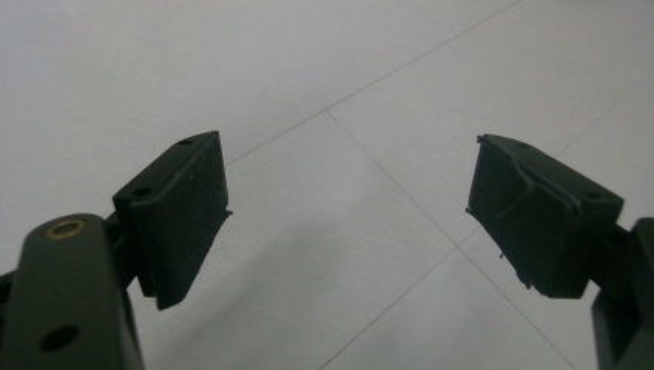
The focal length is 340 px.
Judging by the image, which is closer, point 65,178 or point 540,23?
point 65,178

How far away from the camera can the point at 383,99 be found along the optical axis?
0.180 metres

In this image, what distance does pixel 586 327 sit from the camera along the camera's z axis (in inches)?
5.09

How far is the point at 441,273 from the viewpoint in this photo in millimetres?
136

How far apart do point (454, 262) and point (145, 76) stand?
179 mm

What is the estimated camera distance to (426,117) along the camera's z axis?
176 mm

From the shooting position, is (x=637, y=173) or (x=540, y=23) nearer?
(x=637, y=173)

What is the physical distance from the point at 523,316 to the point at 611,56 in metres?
0.184

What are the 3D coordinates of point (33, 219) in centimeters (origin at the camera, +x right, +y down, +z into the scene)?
(-12.1, 1.4, 13.7)

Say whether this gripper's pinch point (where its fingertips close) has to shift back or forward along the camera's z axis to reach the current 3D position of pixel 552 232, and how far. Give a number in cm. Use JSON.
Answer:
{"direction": "back", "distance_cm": 3.6}

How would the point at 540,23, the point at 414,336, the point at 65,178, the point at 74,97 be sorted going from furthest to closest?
the point at 540,23
the point at 74,97
the point at 65,178
the point at 414,336

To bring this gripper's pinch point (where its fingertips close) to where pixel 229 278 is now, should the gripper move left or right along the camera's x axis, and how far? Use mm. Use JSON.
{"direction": "left", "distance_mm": 43}

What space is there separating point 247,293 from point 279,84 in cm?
11.0

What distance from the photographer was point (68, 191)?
144 millimetres

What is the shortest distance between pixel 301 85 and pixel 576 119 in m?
0.151

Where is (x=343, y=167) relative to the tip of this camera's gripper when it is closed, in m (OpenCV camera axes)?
(0.003, -0.004, 0.051)

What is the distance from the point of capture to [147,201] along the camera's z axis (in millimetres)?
69

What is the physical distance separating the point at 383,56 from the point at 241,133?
9.6 centimetres

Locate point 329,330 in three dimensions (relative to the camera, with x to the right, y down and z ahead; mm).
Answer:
(1, 54, 123)

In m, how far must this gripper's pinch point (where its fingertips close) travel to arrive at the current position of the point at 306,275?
0.049

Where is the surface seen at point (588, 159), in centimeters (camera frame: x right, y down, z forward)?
(13.3, -1.3, 16.9)

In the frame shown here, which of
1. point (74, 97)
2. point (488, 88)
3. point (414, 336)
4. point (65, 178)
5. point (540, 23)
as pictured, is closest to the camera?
point (414, 336)

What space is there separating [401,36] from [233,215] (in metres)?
0.149

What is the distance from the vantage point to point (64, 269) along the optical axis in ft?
0.191

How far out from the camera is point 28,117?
161 millimetres

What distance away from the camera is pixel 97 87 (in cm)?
17.3
